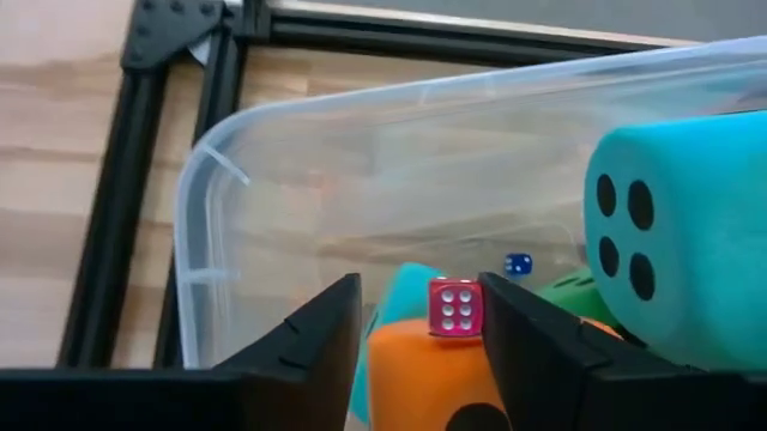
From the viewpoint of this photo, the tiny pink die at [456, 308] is 10 centimeters away.
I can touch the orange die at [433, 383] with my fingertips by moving 0 centimeters right, 2 centimeters down and 2 centimeters back.
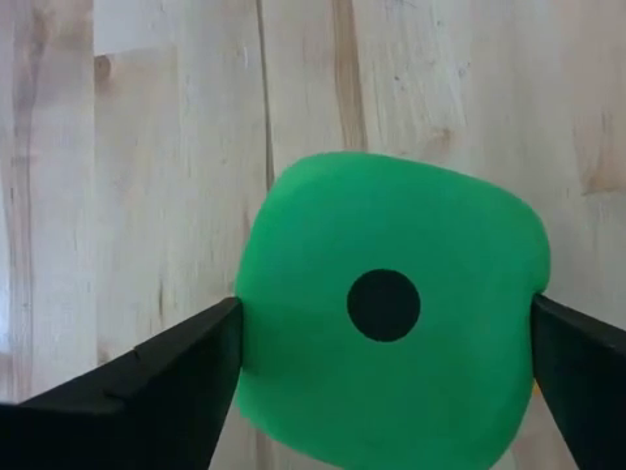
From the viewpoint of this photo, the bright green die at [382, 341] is 10 centimeters away.
